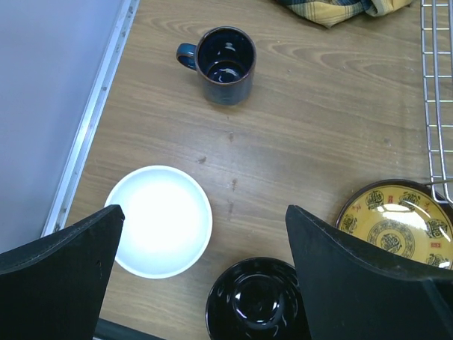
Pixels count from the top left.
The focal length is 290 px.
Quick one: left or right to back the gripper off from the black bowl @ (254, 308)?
Left.
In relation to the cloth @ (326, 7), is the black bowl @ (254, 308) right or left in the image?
Left.
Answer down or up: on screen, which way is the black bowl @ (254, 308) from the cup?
Down.
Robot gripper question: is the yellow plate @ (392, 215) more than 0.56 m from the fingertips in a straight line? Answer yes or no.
No.
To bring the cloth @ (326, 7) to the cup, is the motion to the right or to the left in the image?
Left.
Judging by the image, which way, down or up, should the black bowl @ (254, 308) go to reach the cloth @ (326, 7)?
Up.
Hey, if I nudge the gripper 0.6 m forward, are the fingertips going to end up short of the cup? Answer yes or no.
No.
